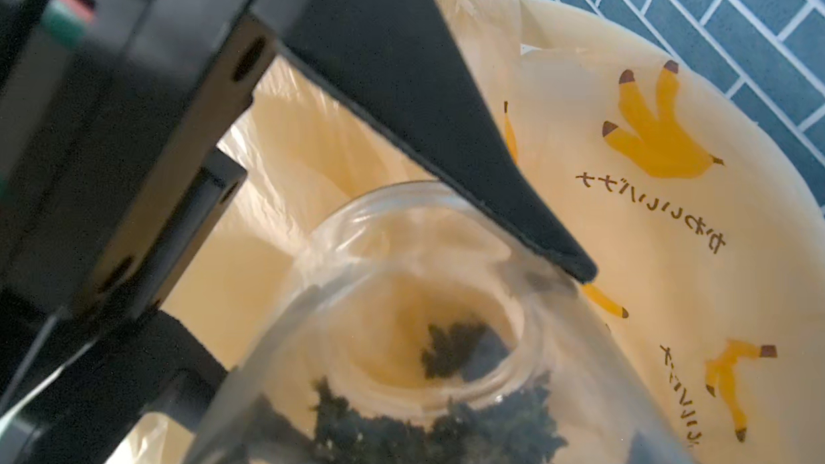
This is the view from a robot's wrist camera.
### Side offset from my fingertips to the bag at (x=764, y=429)? Give it in centimetres. Round it. Reply in plain English.
For the bag: 13cm right.

### How far does the TCP still need to travel forward to reach the level of the bag? Give it in centimetres. Round it. Reply in plain English.
Still 6cm.

